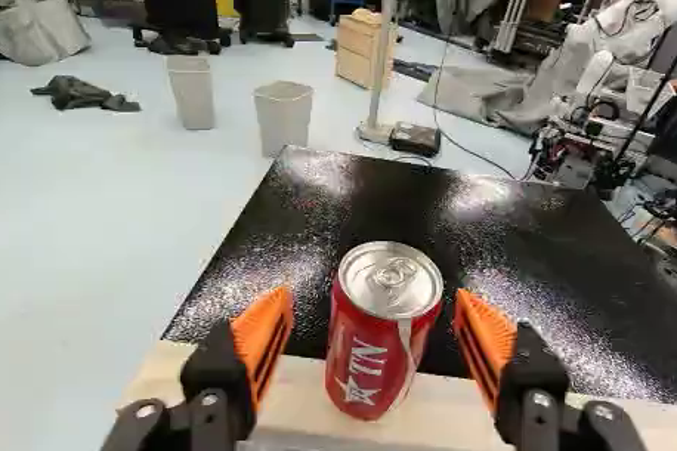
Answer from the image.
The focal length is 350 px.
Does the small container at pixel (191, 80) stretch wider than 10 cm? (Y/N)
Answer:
Y
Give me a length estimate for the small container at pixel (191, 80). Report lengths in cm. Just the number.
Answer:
42.8
